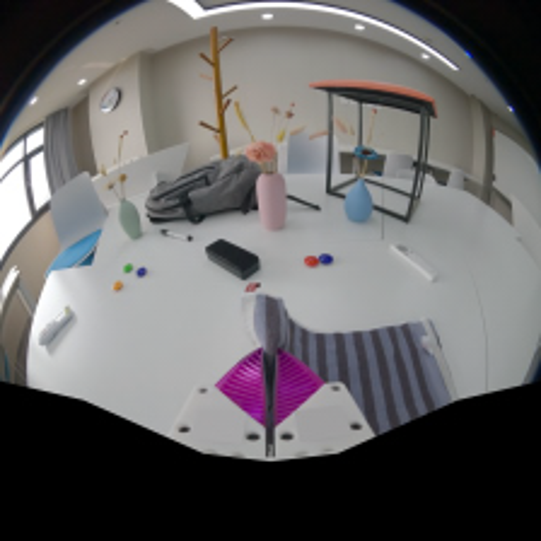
Query: In the actual world, the spot at pixel [252, 165] is how far from the spot at pixel [177, 160]?
Result: About 104.5cm
Query: Would you say the spot at pixel [433, 344] is behind the spot at pixel [117, 334], depth-wise, from the camera's view?
Result: No
Query: distance from camera to the spot at pixel [423, 300]?
Result: About 33.8cm
Query: Which is nearer to the camera, would you say: the spot at pixel [266, 100] or the spot at pixel [230, 146]?
Result: The spot at pixel [266, 100]
Query: From the camera, how far is the spot at pixel [177, 160]?
Result: About 132.2cm
Query: Guess how far the spot at pixel [252, 165] is from the lens.
Result: About 64.3cm
Query: how far between the spot at pixel [266, 100] and the spot at pixel [117, 334]
Result: About 266.3cm
Query: Let me check the distance from the spot at pixel [230, 146] to the spot at pixel [433, 344].
Result: About 275.3cm
